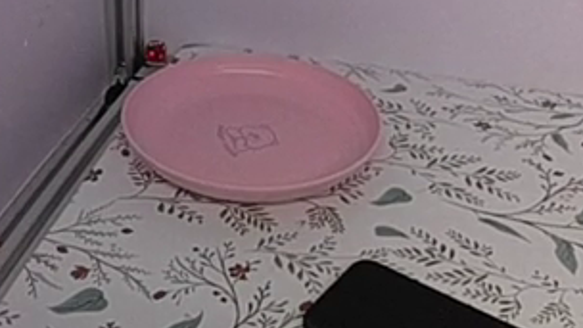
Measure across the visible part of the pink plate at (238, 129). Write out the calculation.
Real span ≈ 19.3 cm
Edge pixels: (125, 129), (378, 129)
Apparent span = 378 − 125 = 253 px
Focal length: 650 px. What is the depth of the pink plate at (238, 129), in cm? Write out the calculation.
Depth = focal length × real span / apparent span = 650 × 19.3 / 253 = 49.6 cm
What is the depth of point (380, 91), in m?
0.604
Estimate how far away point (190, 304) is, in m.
0.356
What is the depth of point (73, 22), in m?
0.560
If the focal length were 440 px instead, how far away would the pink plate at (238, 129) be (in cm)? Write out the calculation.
Depth = focal length × real span / apparent span = 440 × 19.3 / 253 = 33.6 cm
